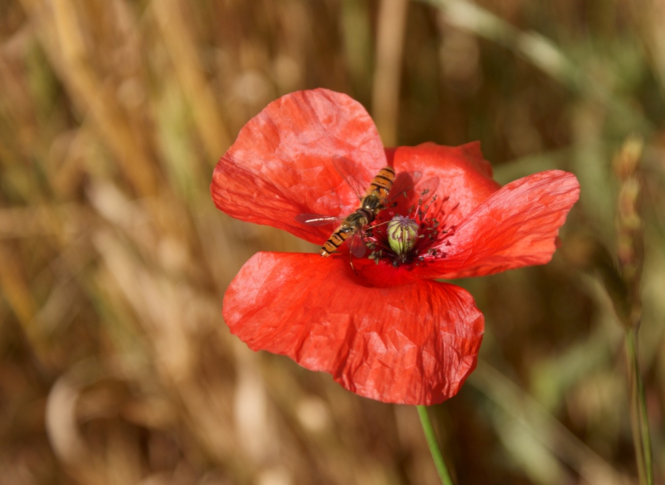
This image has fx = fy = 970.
**Question:** How long is the crinkled red petal seen at [357, 326] in actual size? Roughly is fine.
**Answer:** 3 cm

**Question:** camera to the dark stamen cluster distance pls
Options: 15 cm | 28 cm
**Answer:** 15 cm

